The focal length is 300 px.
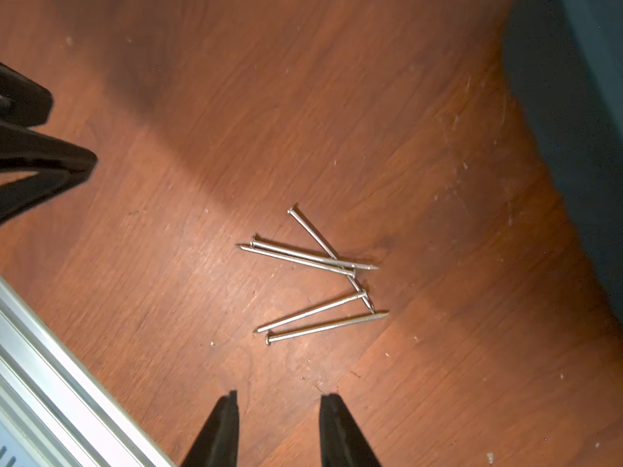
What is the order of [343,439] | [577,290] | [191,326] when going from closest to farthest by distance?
[343,439]
[577,290]
[191,326]

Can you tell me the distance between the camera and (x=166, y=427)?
7.77 inches

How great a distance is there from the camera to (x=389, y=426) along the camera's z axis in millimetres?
179

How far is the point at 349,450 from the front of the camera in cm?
7.0

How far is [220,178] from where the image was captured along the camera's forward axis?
0.586 ft

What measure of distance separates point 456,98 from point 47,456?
355mm

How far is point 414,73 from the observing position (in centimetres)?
16.3

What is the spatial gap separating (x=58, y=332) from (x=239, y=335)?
0.458ft

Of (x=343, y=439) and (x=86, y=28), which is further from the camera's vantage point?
(x=86, y=28)

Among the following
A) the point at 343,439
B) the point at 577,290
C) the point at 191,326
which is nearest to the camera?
the point at 343,439

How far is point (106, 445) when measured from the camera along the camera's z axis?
0.203 metres

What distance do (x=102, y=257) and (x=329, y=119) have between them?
0.169m

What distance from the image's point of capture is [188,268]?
185 mm

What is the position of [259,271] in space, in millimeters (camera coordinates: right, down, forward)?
(-33, 22, 180)

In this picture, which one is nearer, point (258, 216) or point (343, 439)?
point (343, 439)

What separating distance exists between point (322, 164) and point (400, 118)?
0.046 meters

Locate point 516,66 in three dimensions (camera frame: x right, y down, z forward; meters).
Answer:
(0.088, -0.067, 0.142)

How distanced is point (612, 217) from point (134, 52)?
0.244m

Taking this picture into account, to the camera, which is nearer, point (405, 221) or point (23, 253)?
point (405, 221)

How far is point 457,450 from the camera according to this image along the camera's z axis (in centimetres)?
17.5

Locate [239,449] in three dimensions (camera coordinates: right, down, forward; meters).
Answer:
(-0.048, 0.133, 0.191)

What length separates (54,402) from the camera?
0.206m

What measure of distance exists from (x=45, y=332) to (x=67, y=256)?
0.059m
